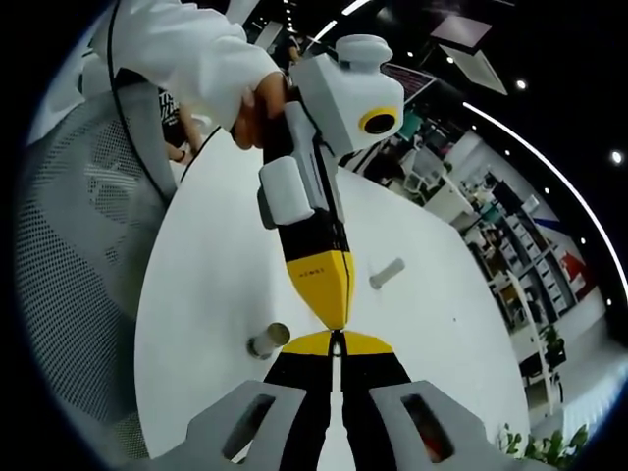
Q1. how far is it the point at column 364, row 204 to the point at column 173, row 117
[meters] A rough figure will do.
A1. 0.75 metres

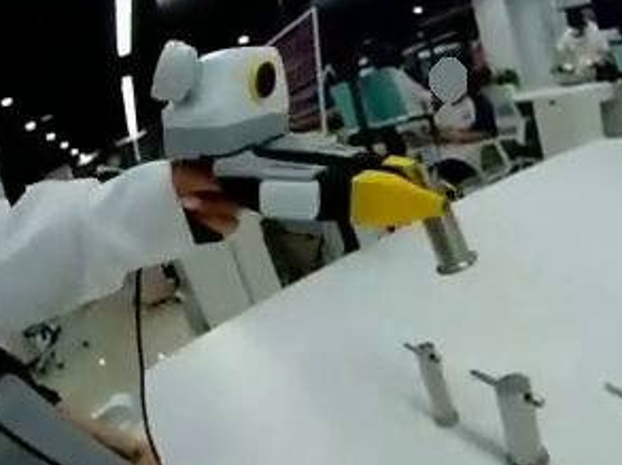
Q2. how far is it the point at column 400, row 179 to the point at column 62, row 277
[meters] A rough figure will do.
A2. 0.25 metres

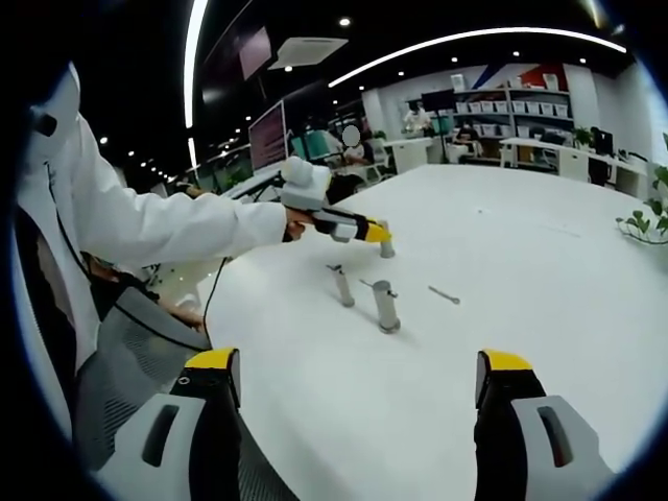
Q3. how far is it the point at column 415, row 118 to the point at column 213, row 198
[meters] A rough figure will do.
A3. 4.80 metres

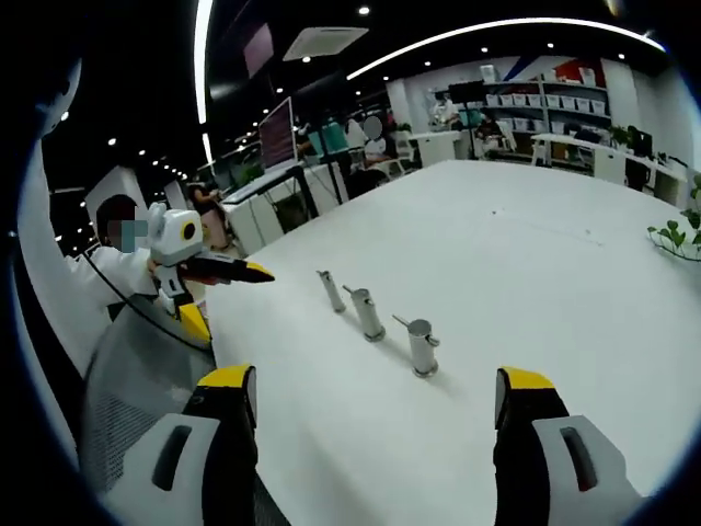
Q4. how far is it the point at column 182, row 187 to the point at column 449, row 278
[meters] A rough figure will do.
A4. 5.80 metres

